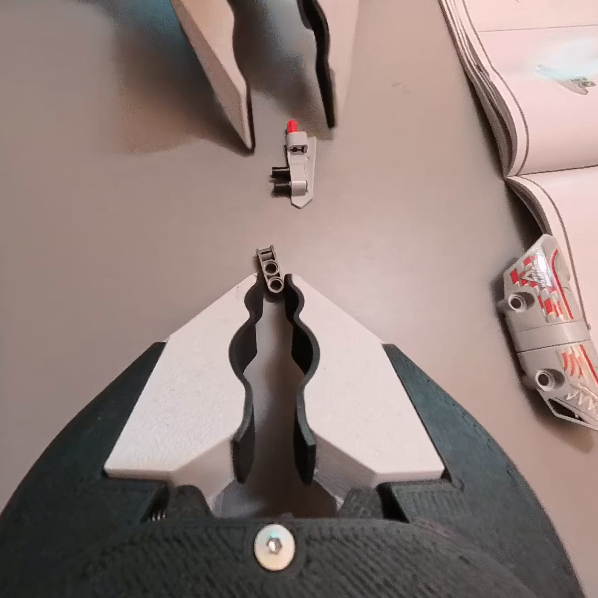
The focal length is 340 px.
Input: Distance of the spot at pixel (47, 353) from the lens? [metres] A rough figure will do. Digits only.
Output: 0.14
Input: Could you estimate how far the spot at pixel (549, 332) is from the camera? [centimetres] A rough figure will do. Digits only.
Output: 15
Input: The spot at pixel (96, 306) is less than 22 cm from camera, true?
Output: yes
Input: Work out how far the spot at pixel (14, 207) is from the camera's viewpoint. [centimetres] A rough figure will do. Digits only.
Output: 16
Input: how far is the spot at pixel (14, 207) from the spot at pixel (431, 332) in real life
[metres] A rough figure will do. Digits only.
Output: 0.20
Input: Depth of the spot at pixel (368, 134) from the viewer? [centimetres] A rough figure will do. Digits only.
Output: 18
